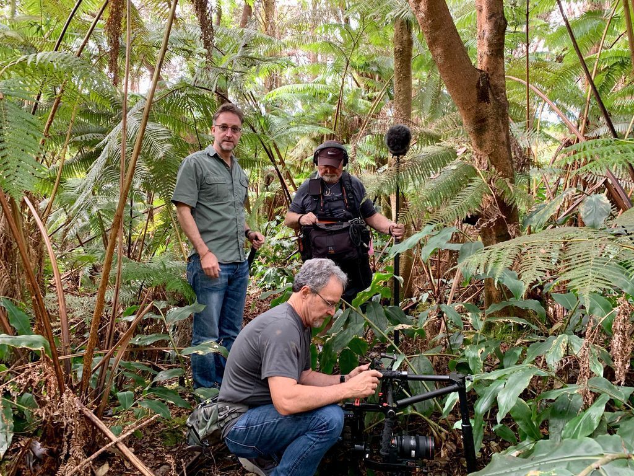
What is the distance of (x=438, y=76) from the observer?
421 cm

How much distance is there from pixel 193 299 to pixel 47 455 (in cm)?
123

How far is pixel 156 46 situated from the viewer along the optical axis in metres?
3.48

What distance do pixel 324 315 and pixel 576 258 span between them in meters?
1.07

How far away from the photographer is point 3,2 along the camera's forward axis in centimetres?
321

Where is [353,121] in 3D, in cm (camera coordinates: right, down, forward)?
(52, -167, 689)

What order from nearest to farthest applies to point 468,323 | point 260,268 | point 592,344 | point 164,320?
point 592,344
point 164,320
point 468,323
point 260,268

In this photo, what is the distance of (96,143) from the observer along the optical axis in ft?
10.8

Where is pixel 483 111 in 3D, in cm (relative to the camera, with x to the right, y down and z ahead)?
(80, -61, 231)

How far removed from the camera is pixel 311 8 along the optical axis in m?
7.47

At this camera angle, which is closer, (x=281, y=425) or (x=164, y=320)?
(x=281, y=425)

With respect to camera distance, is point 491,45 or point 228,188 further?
point 228,188

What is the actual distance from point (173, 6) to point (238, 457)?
197cm

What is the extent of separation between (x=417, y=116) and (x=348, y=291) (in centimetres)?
215

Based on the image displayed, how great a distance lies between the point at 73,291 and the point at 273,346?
3.18 metres

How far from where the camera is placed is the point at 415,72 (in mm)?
6645

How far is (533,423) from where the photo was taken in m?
1.86

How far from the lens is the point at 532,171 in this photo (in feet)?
8.50

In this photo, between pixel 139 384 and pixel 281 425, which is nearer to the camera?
pixel 281 425

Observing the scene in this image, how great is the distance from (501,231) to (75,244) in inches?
185

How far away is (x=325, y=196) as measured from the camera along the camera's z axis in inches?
122

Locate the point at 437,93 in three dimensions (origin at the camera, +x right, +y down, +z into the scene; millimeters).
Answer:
(1005, -1202, 4012)

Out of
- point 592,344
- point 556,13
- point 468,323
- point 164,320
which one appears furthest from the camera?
point 556,13
